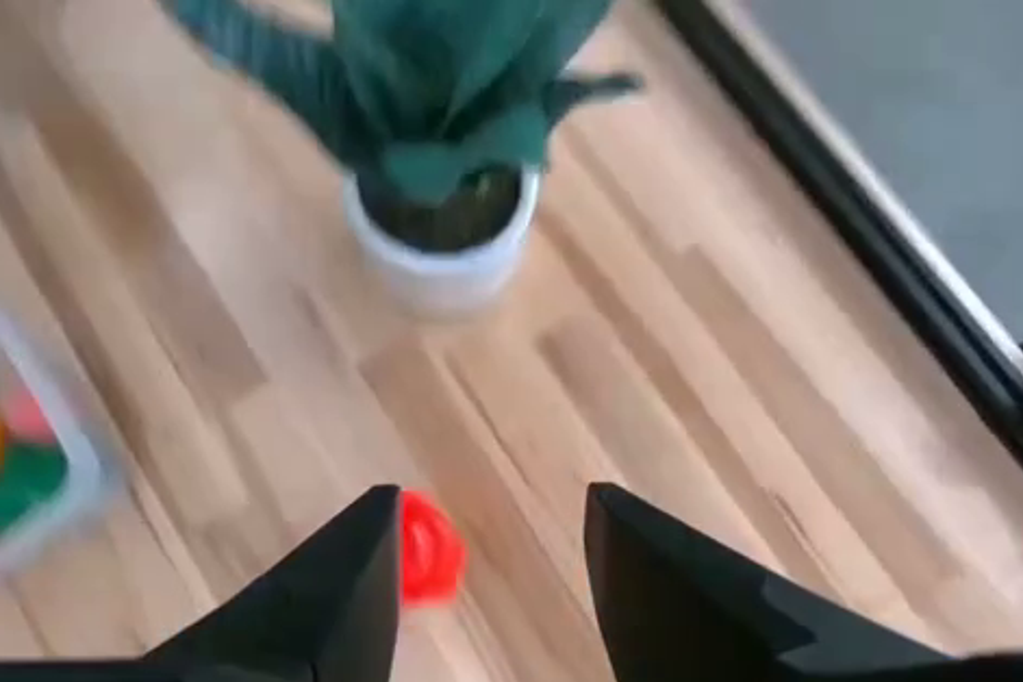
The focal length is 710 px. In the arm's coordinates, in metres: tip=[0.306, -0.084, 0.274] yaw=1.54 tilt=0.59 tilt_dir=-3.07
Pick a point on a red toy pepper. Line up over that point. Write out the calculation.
Red toy pepper: pixel (433, 546)
Going straight down, the gripper lands at: (486, 543)
Gap right in the image ≈ -0.026 m
Gap up in the image ≈ -0.002 m
Image right, in the arm's axes = (cos(yaw), sin(yaw)) = (cos(1.54), sin(1.54)) = (0.031, 1.000)
Image up, in the arm's axes = (-sin(yaw), cos(yaw)) = (-1.000, 0.031)
Move = gap right × image right + gap up × image up = -0.026 × (0.031, 1.000) + (-0.002) × (-1.000, 0.031) = (0.001, -0.026) m
Target = tip + move = (0.306, -0.084) + (0.001, -0.026) = (0.307, -0.110) m
Length of the move = √(0.001² + (-0.026)²) = 0.026 m
Lined up before moving (within 0.02 m)? 0.026 ≥ 0.02, so no
